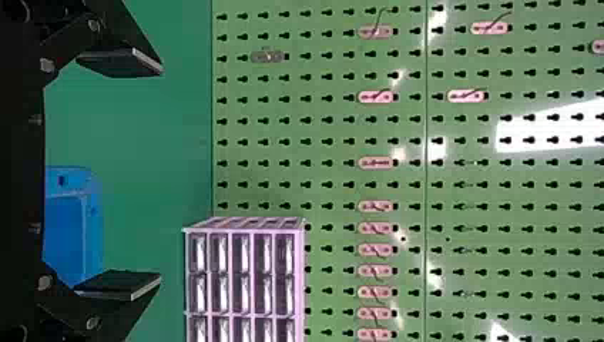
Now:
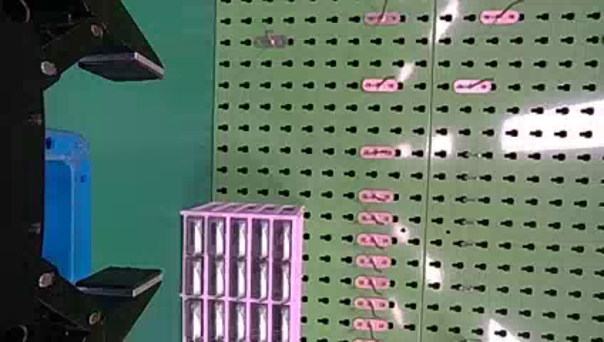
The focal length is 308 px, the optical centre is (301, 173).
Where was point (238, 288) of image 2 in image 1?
[242, 304]
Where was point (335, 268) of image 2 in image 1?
[337, 279]
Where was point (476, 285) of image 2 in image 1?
[477, 291]
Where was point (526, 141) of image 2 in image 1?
[520, 148]
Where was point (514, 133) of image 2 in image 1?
[508, 140]
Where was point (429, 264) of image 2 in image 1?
[430, 271]
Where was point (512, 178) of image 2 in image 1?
[507, 184]
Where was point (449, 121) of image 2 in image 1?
[444, 130]
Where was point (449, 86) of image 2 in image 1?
[443, 96]
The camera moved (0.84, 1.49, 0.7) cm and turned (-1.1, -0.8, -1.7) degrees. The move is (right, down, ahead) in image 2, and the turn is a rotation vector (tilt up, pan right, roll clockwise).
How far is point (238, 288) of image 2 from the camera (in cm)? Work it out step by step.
In image 1: (242, 304)
Lens distortion: small
Without the rotation = (242, 304) rotated by (1.1, 0.8, 1.7) degrees = (243, 295)
Disparity in y = 295 - 288 = 7 px, too small to triangulate
Estimated depth: about 57.5 cm
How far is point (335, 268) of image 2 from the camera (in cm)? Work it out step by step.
In image 1: (337, 279)
Lens distortion: small
Without the rotation = (337, 279) rotated by (1.1, 0.8, 1.7) degrees = (338, 274)
Disparity in y = 274 - 268 = 6 px, too small to triangulate
Estimated depth: about 71.3 cm
